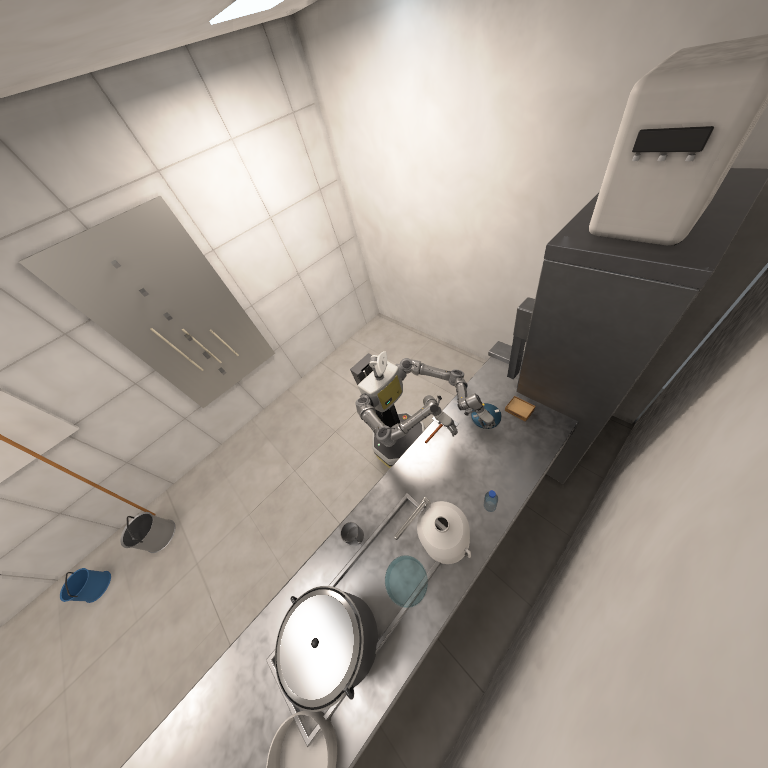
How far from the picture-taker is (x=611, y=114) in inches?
58.73

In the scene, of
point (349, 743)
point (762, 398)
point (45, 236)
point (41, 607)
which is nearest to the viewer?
point (762, 398)

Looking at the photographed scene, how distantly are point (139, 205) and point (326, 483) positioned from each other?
2.810 m

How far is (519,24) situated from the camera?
59.29 inches

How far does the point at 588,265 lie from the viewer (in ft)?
3.961

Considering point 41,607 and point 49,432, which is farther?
point 41,607

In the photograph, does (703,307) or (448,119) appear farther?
(448,119)

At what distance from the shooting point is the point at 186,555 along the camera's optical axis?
2.839 metres

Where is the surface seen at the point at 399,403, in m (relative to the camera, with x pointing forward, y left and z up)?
(3.403, -0.183, -0.231)

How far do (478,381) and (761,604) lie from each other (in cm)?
185.2

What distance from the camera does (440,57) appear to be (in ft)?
6.016

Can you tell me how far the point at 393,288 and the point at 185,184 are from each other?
234.7 cm

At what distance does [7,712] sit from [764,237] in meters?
6.085

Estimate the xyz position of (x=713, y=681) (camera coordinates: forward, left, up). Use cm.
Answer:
(40.5, -46.3, -41.8)

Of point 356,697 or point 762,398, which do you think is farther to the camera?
point 356,697

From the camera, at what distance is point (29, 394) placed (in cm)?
223.3

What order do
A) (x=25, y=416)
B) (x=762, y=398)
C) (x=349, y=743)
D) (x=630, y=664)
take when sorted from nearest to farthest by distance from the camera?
1. (x=630, y=664)
2. (x=762, y=398)
3. (x=349, y=743)
4. (x=25, y=416)

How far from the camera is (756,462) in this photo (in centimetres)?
61.0

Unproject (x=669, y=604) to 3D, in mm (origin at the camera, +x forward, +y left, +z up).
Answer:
(600, -595, -460)

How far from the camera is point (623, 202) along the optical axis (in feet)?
3.504

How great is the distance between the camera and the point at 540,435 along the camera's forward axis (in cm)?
185.1

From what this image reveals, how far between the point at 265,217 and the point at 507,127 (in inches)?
86.48

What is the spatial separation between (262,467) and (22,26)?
3.164 m
